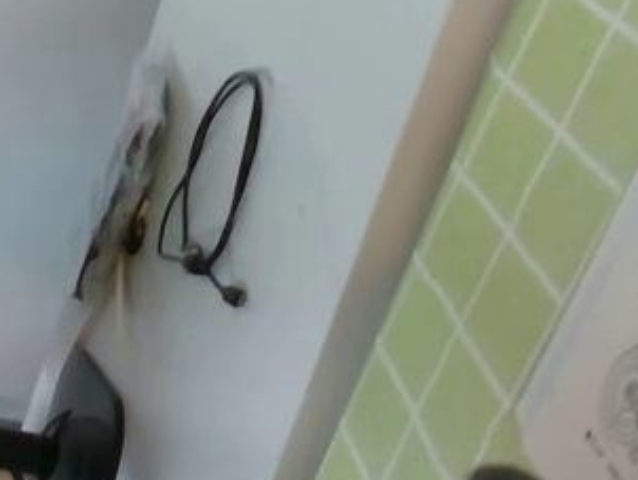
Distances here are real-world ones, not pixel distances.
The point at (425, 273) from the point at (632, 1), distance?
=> 5.7 inches.
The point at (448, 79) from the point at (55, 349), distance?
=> 28.0 inches.
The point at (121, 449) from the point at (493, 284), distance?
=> 20.5 inches.
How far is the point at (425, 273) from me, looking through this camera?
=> 20.5 inches.
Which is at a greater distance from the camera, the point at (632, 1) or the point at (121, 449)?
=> The point at (121, 449).
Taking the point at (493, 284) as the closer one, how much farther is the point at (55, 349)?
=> 28.5 inches.
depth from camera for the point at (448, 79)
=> 22.5 inches.
